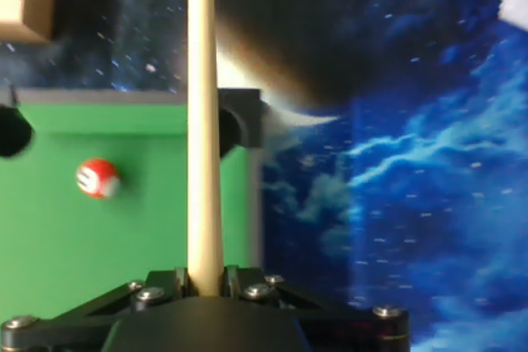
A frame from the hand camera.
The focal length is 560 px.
### teleop here, will the ball at 95,174 fit between the pads at 2 in open? (yes/no)
yes

### Work out how far the ball at 95,174 is from the camera's viewpoint.
13.9 in

### Estimate the camera's range to the cue at 204,226.
6.6 in

